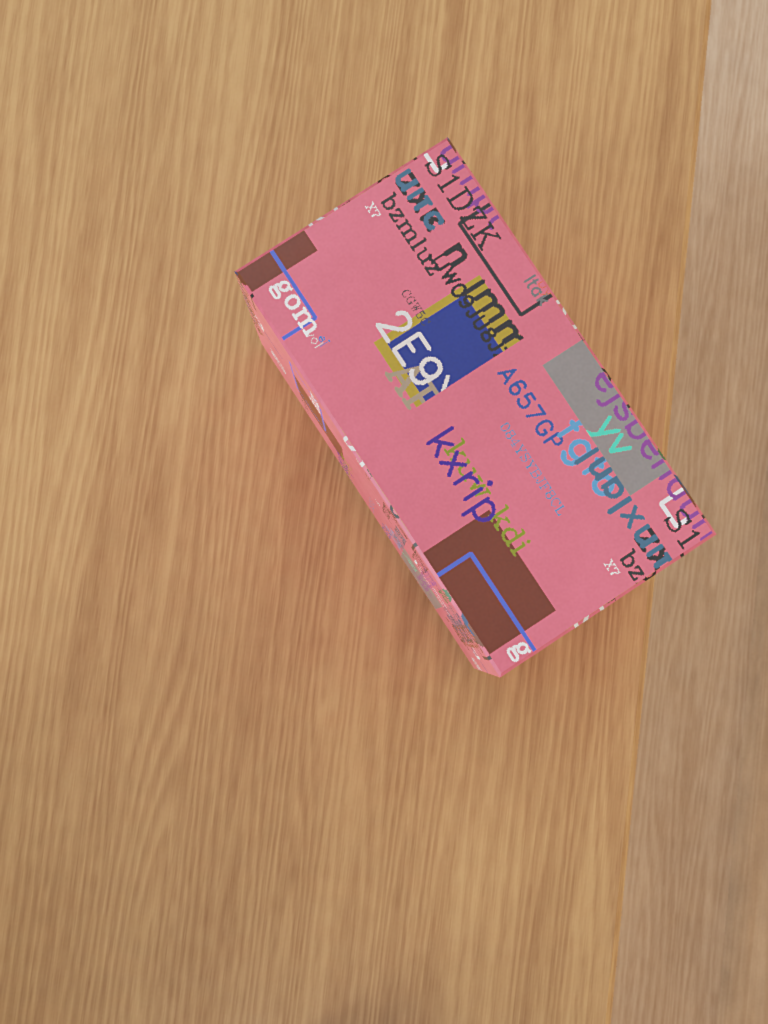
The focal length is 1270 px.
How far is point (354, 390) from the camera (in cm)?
30.4
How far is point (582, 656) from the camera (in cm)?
37.6
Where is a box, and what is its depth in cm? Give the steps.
Pixel: (469, 410)
Opposite edges: (335, 208), (600, 609)
Span in pixels = √((600 - 335)² + (609 - 208)²) = 481 px
True span ≈ 11.5 cm
Depth = focal length × true span / span in pixels = 1270 × 11.5 / 481 = 30.4 cm
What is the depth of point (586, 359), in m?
0.30
